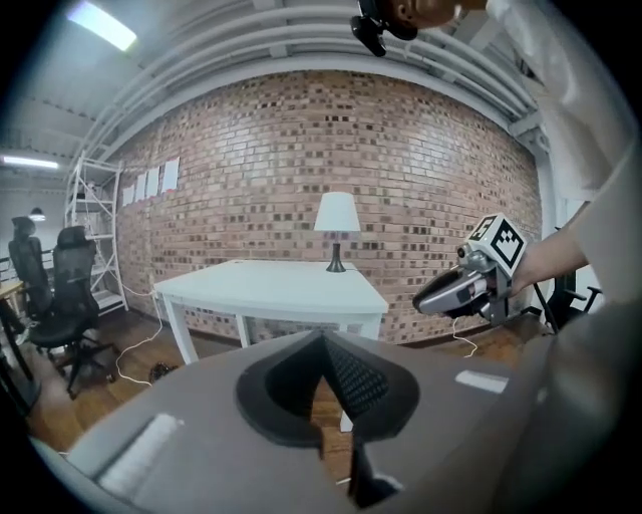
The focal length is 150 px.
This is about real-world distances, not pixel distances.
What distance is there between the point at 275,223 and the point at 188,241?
761mm

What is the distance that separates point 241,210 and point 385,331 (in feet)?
4.523

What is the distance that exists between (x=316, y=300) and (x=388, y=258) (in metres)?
0.751

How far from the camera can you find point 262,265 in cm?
81.6

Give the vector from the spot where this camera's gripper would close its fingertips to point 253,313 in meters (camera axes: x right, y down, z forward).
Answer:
(-0.201, 0.113, 0.292)

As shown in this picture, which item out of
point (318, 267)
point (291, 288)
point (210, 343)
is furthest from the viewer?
point (210, 343)

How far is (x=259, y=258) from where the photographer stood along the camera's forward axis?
38.72 inches

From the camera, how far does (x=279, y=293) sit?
0.437 metres

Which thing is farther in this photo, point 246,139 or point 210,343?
point 210,343

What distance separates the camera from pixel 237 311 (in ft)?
1.324

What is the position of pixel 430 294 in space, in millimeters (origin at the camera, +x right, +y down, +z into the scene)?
(171, 59, 200)

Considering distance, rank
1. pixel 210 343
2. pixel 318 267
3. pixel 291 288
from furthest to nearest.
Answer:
pixel 210 343
pixel 318 267
pixel 291 288

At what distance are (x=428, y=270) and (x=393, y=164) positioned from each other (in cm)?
80.2

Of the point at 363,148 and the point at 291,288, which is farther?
the point at 363,148

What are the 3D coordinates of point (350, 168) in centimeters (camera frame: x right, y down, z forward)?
(19.9, -57.5, 89.6)

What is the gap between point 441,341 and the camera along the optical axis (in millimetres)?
1049

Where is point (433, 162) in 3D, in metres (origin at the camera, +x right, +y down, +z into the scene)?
(0.854, -0.708, 0.869)

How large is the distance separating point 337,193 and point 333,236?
1.183 ft

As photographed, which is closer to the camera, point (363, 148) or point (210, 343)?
point (363, 148)

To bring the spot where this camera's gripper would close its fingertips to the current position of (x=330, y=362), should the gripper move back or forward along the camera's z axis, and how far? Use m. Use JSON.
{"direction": "back", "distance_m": 0.019}

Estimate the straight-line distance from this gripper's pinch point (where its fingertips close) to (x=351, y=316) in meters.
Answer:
0.319

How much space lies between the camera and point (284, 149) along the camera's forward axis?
88.3 centimetres

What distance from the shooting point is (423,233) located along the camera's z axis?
94.3 cm

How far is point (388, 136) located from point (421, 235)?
2.462 ft

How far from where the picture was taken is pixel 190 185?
0.915 m

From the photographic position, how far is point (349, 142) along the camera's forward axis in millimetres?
869

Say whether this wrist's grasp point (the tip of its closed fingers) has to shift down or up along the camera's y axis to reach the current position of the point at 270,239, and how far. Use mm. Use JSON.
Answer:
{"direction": "up", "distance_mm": 164}
